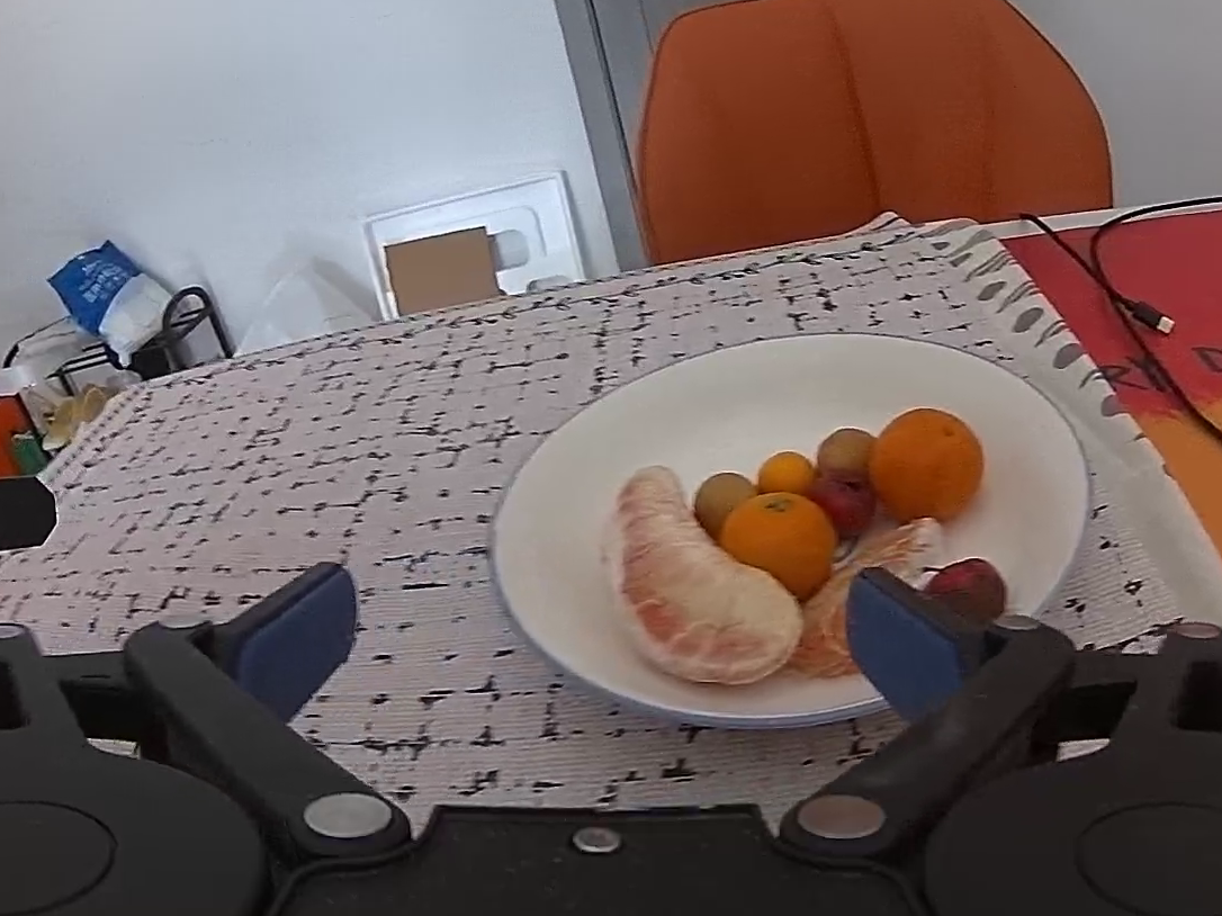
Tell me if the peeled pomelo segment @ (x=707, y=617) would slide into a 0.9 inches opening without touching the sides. no
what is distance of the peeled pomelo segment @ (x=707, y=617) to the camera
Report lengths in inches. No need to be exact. 10
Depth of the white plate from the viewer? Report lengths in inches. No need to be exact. 14
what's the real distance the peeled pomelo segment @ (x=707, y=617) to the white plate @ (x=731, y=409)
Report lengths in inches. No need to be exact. 5
